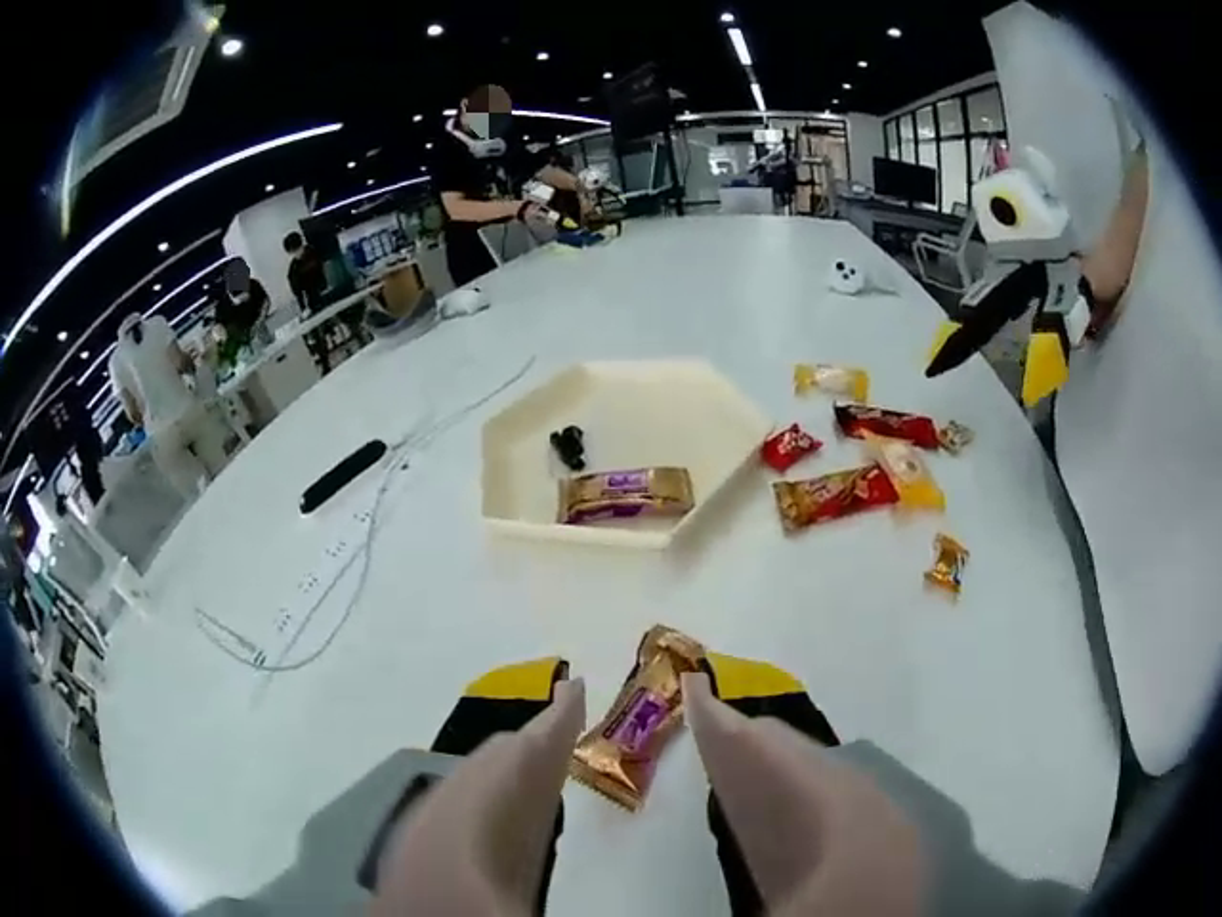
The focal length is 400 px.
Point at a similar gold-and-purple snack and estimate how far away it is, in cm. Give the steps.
Location: (625, 497)
Endpoints: (560, 499), (692, 491)
Apparent size = √((692 - 560)² + (499 - 491)²) = 132 px
True size ≈ 8.2 cm
Distance = focal length · true size / apparent size = 400 · 8.2 / 132 = 24.8 cm
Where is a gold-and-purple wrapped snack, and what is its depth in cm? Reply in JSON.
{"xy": [642, 738], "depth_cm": 13.8}
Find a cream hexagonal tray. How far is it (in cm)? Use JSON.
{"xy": [512, 478], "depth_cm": 28.9}
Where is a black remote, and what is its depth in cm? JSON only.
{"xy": [342, 478], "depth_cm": 33.6}
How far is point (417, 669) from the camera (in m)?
0.19
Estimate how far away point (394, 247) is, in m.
4.21
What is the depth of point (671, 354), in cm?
42.2
